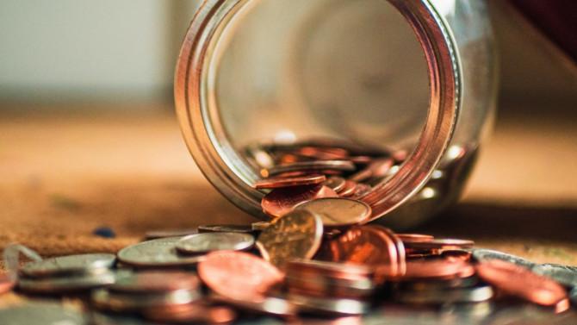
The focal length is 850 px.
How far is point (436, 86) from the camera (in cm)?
20.8
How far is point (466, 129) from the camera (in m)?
0.233
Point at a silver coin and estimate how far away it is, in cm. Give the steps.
Location: (70, 283)
Edge pixels: (19, 287), (131, 272)
Span in the image = sqrt((131 - 19)^2 + (287 - 272)^2) = 113 px
Actual span: about 2.4 cm
Distance from the camera = focal length * actual span / span in the image = 850 * 2.4 / 113 = 18.1 cm
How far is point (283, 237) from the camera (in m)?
0.195
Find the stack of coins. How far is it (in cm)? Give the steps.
Location: (69, 273)
Edge pixels: (18, 280), (125, 271)
Span in the image = sqrt((125 - 18)^2 + (280 - 271)^2) = 107 px
Actual span: about 2.3 cm
Distance from the camera = focal length * actual span / span in the image = 850 * 2.3 / 107 = 18.3 cm
